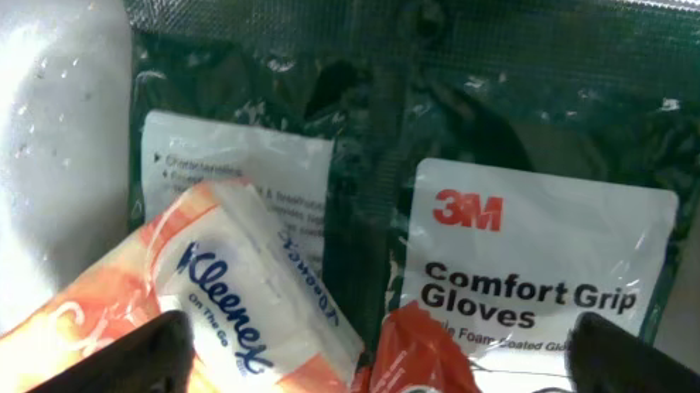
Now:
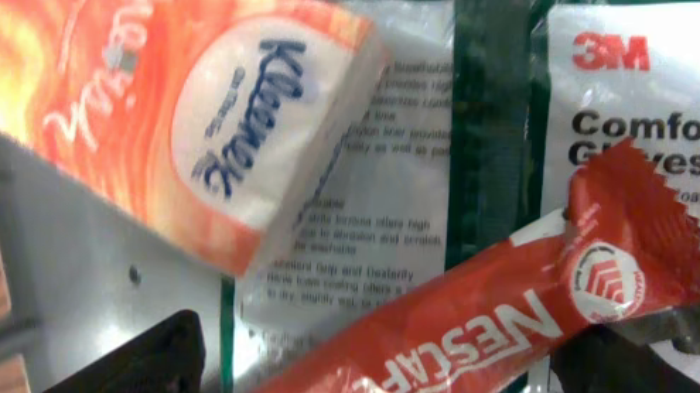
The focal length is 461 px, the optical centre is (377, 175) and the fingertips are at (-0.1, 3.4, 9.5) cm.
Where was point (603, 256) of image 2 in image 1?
out of view
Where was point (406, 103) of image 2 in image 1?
[286, 226]
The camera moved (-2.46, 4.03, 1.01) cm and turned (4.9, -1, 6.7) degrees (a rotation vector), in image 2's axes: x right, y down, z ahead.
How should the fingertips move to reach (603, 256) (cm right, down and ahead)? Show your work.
Same point in image 1: out of view, so can't triangulate
Depth ≈ 8.1 cm
Right of the camera = (x - centre x) × depth / focal length = (603 - 377) × 8.1 / 461 = 4.0 cm
Down from the camera = (y - centre y) × depth / focal length = (256 - 175) × 8.1 / 461 = 1.4 cm
Offset = (right, down, depth) - fingertips = (4.0, 1.4, 8.1) - (-0.1, 3.4, 9.5) = (4.1, -2.0, -1.4) cm
Between the fingers? no
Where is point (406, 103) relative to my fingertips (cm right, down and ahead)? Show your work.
Same point in image 1: (286, 226)
Lens distortion: small
Corrected for the turn = (286, 226) rotated by (-4.9, 1, -6.7) degrees = (302, 276)
Shift in y = 276 - 103 = 173 px
Pixels from centre = 276 - 175 = 101 px
Depth = (focal length × move down - pixels from centre × move ahead) / shift = (461 × 4.03 - 101 × 1.01) / 173 = (1857.83 - 102.01) / 173 = 1755.82 / 173 = 10.1 cm
Right of the camera = (x - centre x) × depth / focal length = (406 - 377) × 10.1 / 461 = 0.6 cm
Down from the camera = (y - centre y) × depth / focal length = (103 - 175) × 10.1 / 461 = -1.6 cm
Offset = (right, down, depth) - fingertips = (0.6, -1.6, 10.1) - (-0.1, 3.4, 9.5) = (0.7, -5.0, 0.6) cm
Between the fingers? no
